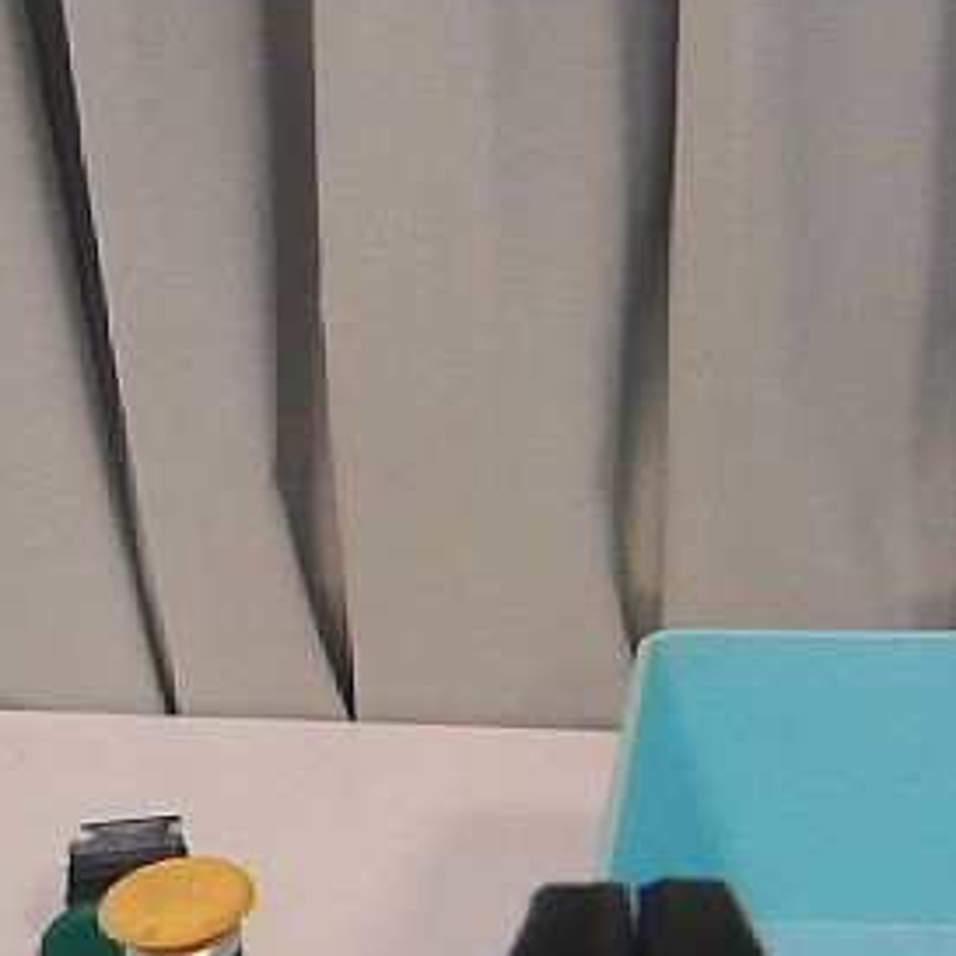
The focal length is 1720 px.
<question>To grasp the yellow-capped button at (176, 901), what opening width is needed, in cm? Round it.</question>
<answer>My estimate is 4 centimetres.</answer>
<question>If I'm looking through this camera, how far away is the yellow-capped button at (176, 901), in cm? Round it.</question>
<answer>That's 44 centimetres.</answer>
